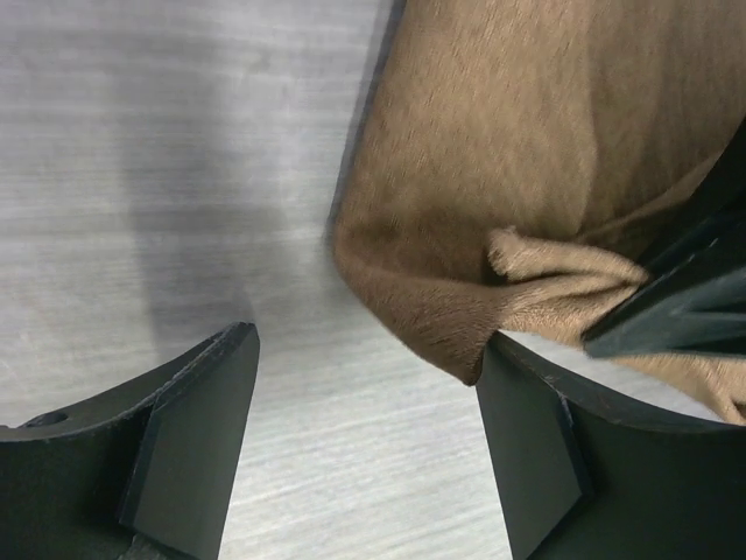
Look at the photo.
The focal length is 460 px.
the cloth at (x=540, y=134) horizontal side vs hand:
right
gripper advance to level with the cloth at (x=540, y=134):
0.069m
